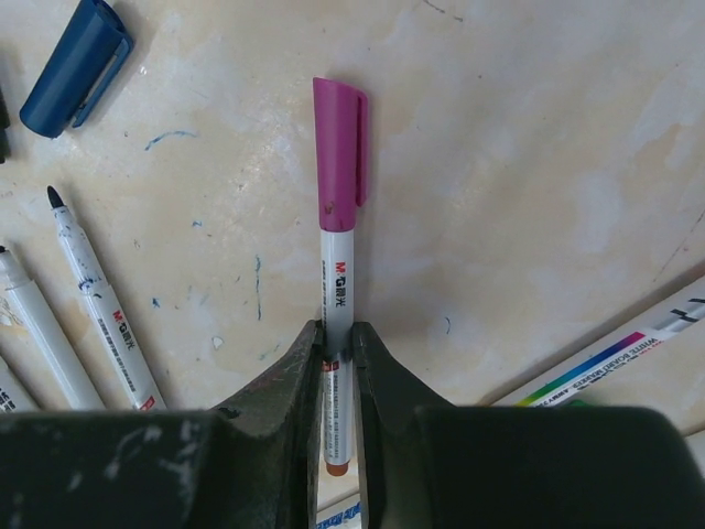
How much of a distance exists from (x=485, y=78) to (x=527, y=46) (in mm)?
13

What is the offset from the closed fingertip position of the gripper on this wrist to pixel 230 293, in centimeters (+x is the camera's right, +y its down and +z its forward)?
(-3.9, -1.1, 0.1)

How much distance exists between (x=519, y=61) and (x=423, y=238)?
0.184 ft

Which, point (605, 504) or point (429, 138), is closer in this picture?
point (605, 504)

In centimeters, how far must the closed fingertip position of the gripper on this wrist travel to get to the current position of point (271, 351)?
2.9

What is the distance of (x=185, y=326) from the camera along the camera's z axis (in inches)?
6.19

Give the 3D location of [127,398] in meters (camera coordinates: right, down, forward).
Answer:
(-0.091, 0.052, 0.172)

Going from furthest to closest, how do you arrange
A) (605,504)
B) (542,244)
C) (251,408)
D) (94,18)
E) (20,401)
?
(20,401) → (542,244) → (94,18) → (251,408) → (605,504)

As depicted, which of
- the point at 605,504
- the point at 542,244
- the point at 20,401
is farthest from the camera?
the point at 20,401

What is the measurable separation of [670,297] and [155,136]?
168mm

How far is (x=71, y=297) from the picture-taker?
0.16 metres

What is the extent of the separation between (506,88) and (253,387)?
102 millimetres

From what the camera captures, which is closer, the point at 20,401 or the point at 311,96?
the point at 311,96

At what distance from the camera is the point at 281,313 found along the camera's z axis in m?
0.15

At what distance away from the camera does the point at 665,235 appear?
0.13m

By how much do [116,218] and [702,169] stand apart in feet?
0.59

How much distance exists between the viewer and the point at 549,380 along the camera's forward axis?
0.477 feet

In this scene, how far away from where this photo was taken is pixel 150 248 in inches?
5.75

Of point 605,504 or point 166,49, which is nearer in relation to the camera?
point 605,504

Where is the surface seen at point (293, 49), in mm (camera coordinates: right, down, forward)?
(-16, -61, 119)

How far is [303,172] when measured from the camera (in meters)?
0.13

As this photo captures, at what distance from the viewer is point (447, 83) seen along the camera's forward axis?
11.9 centimetres

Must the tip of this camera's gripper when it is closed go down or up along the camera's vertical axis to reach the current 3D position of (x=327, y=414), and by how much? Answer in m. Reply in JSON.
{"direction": "down", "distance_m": 0.033}

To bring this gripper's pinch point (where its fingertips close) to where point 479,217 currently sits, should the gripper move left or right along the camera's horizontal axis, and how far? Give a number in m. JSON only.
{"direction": "right", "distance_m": 0.043}

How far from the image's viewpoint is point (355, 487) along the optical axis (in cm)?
18.0

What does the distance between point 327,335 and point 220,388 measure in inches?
2.12

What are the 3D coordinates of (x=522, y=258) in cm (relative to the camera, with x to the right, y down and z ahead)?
(5.4, -0.3, 13.7)
